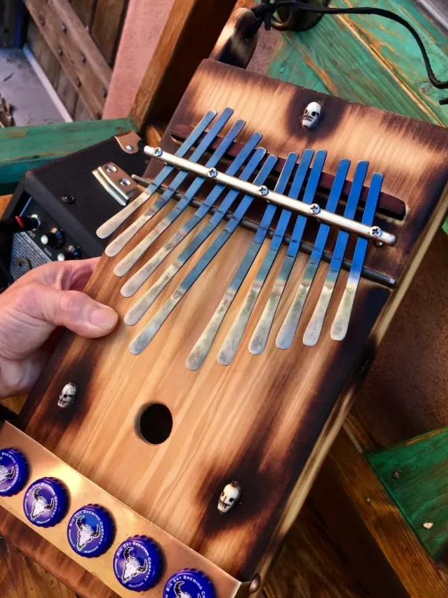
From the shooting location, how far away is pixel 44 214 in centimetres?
89

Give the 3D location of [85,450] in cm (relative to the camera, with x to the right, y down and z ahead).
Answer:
(-14, 15, 60)

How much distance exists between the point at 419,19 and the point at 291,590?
0.75 metres

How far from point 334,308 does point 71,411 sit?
29 cm

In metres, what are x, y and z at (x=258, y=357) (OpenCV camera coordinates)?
(0.03, 0.06, 0.57)

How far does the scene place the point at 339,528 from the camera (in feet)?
2.83

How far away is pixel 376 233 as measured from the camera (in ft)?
1.87

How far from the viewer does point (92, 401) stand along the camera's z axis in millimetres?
608

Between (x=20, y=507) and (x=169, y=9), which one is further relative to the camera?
(x=169, y=9)

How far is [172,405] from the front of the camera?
582 mm

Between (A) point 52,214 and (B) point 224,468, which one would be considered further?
(A) point 52,214

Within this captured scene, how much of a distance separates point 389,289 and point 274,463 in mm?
194

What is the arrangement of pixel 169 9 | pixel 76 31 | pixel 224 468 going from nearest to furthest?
pixel 224 468 < pixel 169 9 < pixel 76 31

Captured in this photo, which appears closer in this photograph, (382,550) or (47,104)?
(382,550)

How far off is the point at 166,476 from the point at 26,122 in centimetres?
196

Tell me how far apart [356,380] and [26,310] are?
0.37m

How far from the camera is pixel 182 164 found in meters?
0.65

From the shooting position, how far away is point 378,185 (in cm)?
59

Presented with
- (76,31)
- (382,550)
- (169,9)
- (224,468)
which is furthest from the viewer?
(76,31)

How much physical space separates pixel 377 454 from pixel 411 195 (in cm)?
39

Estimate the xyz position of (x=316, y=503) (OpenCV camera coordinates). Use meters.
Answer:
(0.14, 0.31, 0.90)

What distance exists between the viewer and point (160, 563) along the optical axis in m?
0.54

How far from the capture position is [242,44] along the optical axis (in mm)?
755
